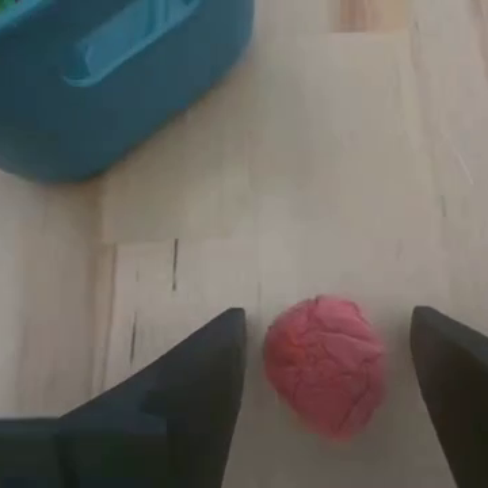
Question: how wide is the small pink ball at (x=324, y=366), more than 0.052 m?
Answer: no

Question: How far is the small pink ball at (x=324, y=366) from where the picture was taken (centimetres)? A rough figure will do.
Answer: 9 cm

